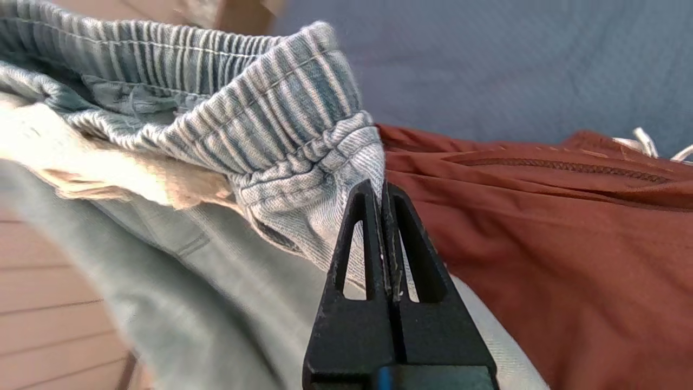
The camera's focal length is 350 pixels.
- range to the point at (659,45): 262 mm
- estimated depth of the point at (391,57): 376 mm
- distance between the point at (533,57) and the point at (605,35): 53 mm
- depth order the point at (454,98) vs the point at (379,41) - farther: the point at (379,41)
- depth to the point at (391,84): 371 mm
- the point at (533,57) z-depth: 305 mm
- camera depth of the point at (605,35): 281 mm
